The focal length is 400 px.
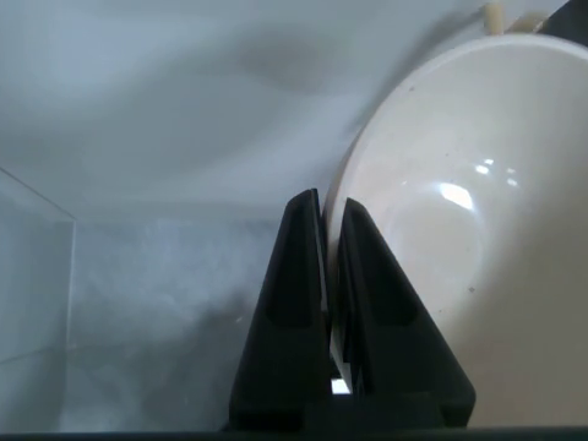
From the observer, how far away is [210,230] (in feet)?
2.648

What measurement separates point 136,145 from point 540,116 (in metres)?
0.335

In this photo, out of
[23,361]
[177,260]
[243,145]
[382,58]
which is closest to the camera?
[382,58]

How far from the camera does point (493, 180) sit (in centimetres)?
17.5

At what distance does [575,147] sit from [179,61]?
8.78 inches

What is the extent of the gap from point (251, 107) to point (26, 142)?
21.8 cm

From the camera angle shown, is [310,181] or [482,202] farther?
[310,181]

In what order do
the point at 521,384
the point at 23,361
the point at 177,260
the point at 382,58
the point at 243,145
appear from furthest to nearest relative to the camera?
the point at 177,260 > the point at 23,361 > the point at 243,145 > the point at 382,58 > the point at 521,384

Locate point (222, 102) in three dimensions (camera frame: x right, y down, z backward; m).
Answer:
(-0.055, -0.091, -0.308)

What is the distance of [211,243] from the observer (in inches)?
31.56

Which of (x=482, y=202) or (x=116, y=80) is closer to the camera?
(x=482, y=202)

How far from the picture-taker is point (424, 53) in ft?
0.853

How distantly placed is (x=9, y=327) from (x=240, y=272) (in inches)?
15.53

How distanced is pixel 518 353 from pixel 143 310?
0.709 meters

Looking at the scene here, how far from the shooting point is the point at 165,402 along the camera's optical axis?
0.732 m

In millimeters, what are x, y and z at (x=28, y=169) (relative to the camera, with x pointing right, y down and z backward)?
(-286, -55, -429)

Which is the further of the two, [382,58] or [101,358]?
[101,358]

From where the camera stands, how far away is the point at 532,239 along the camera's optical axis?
0.178 metres

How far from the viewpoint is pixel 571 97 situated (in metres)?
0.142

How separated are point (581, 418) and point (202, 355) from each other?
0.708 m

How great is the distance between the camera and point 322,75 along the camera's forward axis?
0.279 metres

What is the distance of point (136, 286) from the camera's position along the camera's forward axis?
75.7 centimetres

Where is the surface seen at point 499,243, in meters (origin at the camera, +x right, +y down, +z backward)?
(0.094, 0.010, -0.182)
